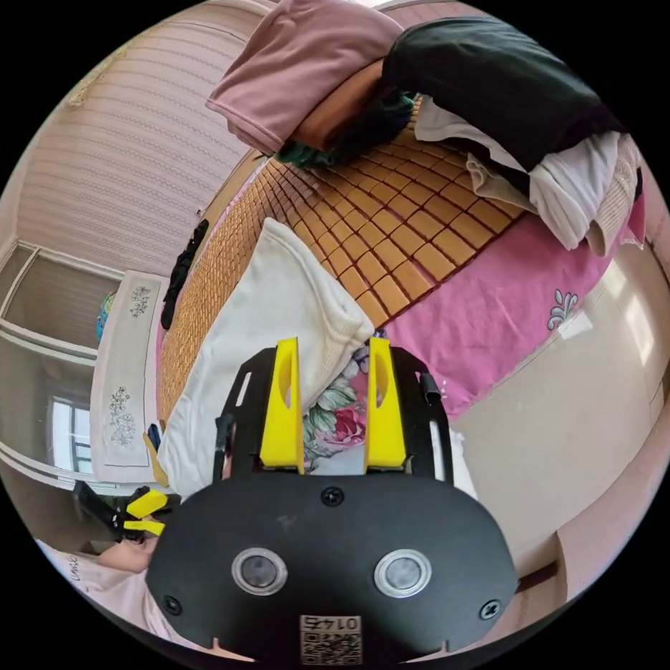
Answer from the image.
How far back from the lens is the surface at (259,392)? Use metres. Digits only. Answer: 0.080
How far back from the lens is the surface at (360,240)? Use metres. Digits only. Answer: 0.230
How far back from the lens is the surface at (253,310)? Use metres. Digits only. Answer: 0.300
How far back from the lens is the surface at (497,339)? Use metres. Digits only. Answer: 0.139
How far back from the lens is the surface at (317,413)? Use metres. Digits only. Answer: 0.226
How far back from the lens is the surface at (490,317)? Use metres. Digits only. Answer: 0.140
